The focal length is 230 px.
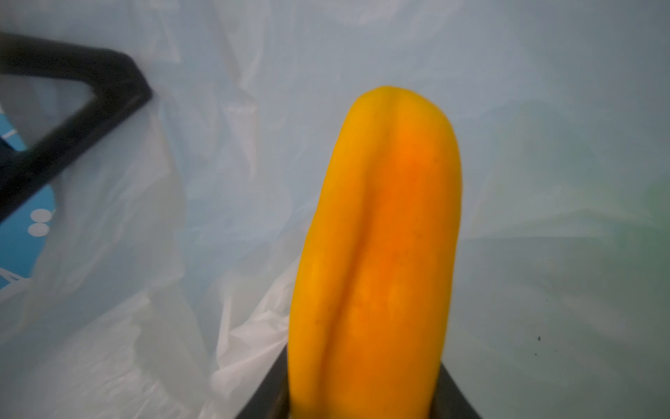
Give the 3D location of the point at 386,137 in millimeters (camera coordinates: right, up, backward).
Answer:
(9, 17, -66)

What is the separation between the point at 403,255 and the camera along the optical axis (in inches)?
2.38

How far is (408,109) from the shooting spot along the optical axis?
0.227 feet

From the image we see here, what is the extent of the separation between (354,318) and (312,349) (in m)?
0.01

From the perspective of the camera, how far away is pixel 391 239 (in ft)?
0.20

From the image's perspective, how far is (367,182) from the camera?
0.207 ft

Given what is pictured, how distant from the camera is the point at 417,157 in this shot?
0.214 feet

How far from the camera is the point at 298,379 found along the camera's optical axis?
6.2cm

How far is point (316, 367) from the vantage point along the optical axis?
2.41 inches

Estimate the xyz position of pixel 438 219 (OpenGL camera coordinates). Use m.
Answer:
(0.023, -0.004, -0.063)

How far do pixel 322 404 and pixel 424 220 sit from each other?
5.2 centimetres

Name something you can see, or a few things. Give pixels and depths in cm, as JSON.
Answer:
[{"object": "long yellow-orange fruit", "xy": [377, 254], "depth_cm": 6.1}]

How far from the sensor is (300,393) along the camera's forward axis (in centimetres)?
6.2
